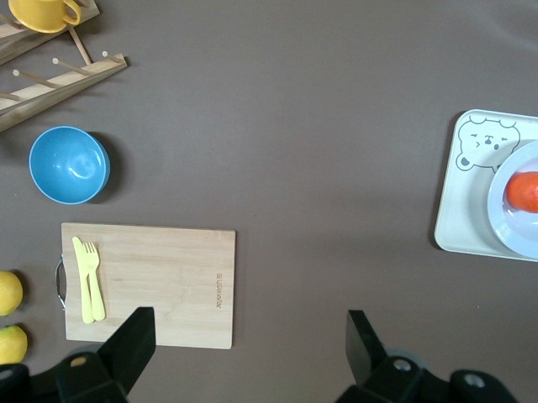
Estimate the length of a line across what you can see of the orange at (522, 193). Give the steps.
Actual size ≈ 6.4 cm
Edge pixels: (522, 173), (522, 209)
Apparent size = 209 − 173 = 36 px
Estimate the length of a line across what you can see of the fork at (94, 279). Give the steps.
Actual size ≈ 15.6 cm
Edge pixels: (90, 241), (100, 320)
Apparent size = √((100 − 90)² + (320 − 241)²) = 80 px
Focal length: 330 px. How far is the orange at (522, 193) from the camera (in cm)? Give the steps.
Distance from the camera = focal length × actual size / apparent size = 330 × 6.4 / 36 = 58.7 cm
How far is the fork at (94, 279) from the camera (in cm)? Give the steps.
Distance from the camera = focal length × actual size / apparent size = 330 × 15.6 / 80 = 64.3 cm
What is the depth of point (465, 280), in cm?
63.3
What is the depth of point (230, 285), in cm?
62.6
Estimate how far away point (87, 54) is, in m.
0.58
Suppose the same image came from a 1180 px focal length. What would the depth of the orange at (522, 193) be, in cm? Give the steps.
Distance from the camera = focal length × actual size / apparent size = 1180 × 6.4 / 36 = 209.8 cm
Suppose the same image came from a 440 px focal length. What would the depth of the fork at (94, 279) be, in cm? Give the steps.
Distance from the camera = focal length × actual size / apparent size = 440 × 15.6 / 80 = 85.8 cm
